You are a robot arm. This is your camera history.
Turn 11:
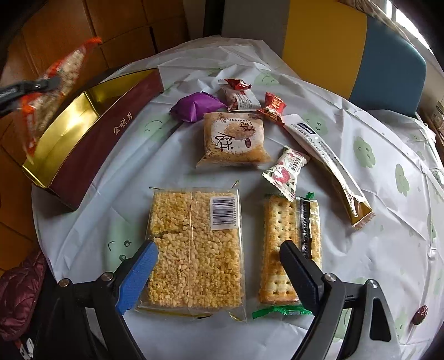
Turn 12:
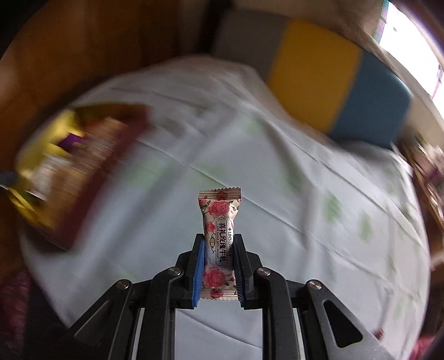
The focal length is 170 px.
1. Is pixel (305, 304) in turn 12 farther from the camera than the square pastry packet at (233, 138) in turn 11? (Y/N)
N
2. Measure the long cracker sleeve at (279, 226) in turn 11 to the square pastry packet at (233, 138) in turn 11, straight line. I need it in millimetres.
92
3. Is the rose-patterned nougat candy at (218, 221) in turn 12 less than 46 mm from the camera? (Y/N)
N
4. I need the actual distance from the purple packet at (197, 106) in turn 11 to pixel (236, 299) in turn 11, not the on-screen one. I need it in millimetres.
209
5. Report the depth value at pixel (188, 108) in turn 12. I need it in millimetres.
336
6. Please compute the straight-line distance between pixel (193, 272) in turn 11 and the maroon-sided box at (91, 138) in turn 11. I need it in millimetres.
191
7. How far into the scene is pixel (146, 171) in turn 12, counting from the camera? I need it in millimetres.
239
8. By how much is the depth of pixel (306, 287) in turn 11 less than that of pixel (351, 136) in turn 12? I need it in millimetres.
551
